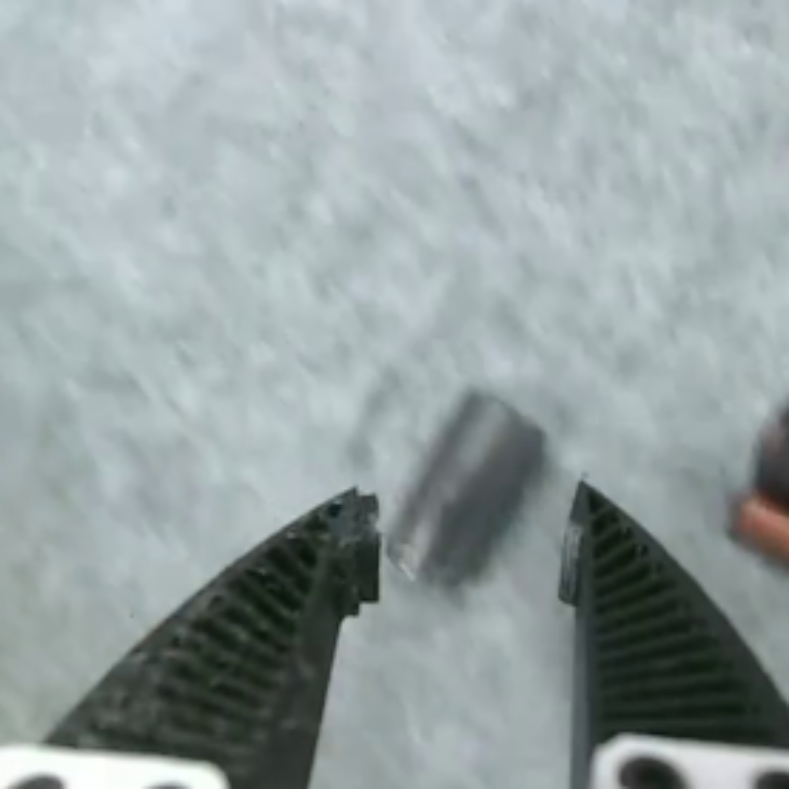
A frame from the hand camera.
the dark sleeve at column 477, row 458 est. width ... 2.1 cm
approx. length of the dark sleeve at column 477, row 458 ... 3.8 cm
